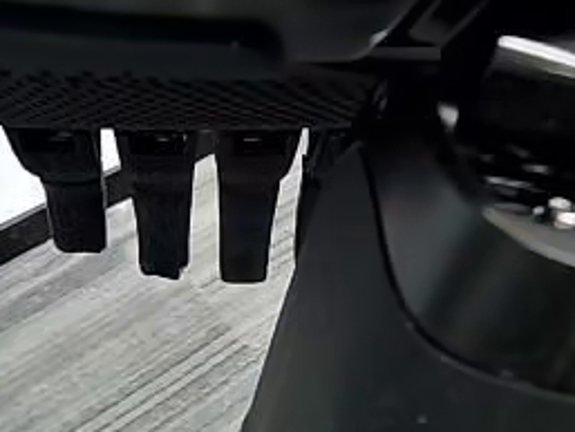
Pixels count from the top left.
Estimate the depth separation of pixel (153, 377) relative to pixel (14, 54). I need it in millimeters. 566
Let me check the distance from pixel (352, 153) to pixel (144, 142). I need it in millimeters. 83
Give me the depth of pixel (173, 419). I need it in millimeters. 601
Let me check the distance from pixel (14, 54) to pixel (173, 419). I need it in millimeters. 580
